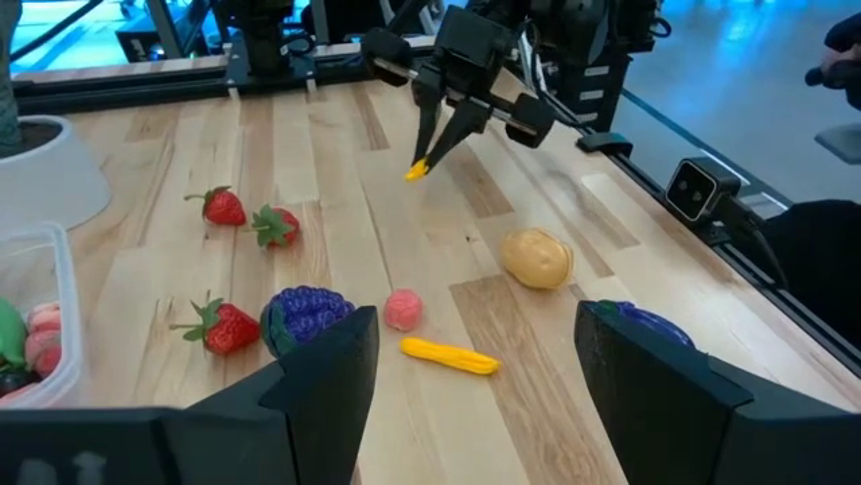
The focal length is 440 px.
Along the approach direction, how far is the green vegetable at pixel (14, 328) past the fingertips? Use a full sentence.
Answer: Moving straight along its axis, the tool tip reaches the level of the green vegetable at pixel (14, 328) after 143 millimetres.
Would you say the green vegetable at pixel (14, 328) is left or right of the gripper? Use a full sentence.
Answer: Relative to my fingers, the green vegetable at pixel (14, 328) is on my left.
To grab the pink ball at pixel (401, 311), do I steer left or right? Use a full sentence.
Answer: To center on the pink ball at pixel (401, 311), the arm must translate left.
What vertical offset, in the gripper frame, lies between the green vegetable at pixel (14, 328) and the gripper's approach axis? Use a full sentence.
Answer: On the wrist cam picture, the green vegetable at pixel (14, 328) is away from where the fingers aim, vertically, by 87 millimetres down.
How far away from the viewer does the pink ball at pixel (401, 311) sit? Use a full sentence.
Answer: The pink ball at pixel (401, 311) is at a depth of 303 millimetres.
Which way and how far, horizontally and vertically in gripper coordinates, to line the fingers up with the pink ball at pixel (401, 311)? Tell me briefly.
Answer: Shift 34 millimetres left and 90 millimetres down.
